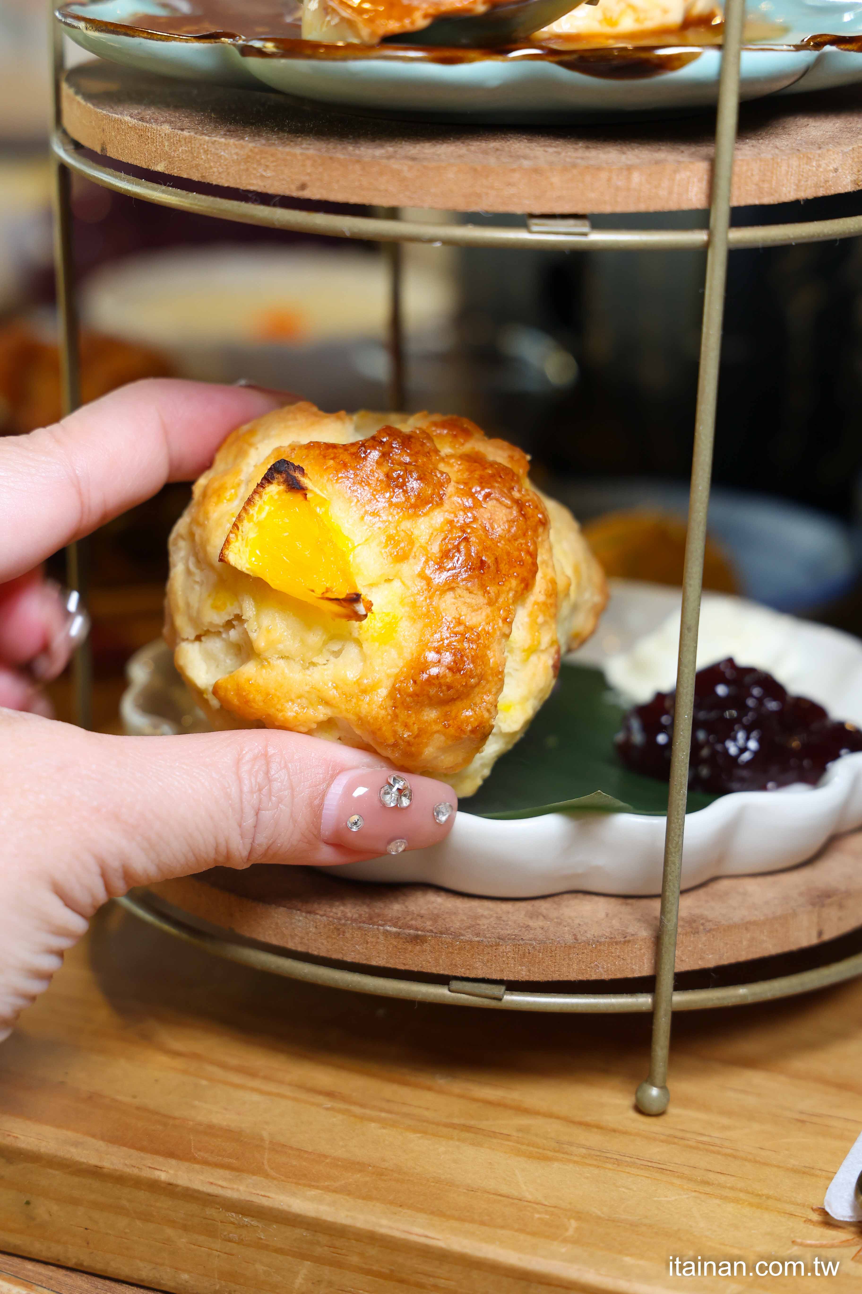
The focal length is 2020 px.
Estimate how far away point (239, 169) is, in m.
0.271
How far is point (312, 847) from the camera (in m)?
0.288
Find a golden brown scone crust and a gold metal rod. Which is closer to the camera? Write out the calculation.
Golden brown scone crust: at (415, 575), depth ≈ 28.6 cm
Gold metal rod: at (67, 372), depth ≈ 33.2 cm
Depths: 28.6 < 33.2
Closer to the camera: golden brown scone crust
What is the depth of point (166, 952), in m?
0.342
